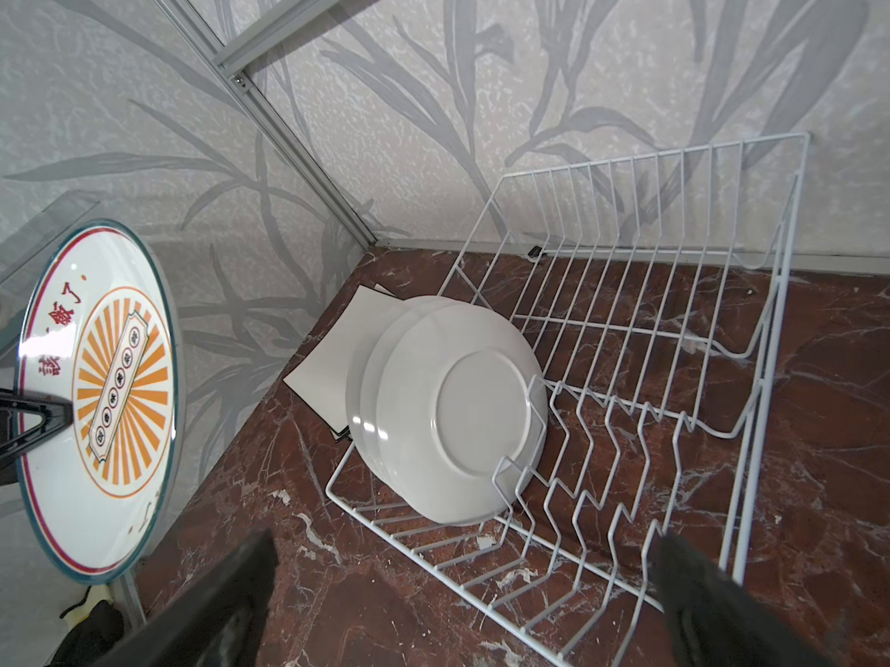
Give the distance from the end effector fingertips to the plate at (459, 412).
about 25.7 cm
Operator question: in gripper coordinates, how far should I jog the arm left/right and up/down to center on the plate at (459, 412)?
right 0.3 cm / down 13.2 cm
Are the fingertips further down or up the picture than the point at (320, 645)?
up
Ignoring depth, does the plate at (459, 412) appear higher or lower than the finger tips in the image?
higher
